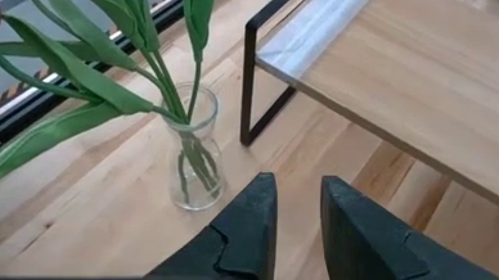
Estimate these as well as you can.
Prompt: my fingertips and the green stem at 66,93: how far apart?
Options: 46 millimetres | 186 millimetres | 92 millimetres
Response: 186 millimetres

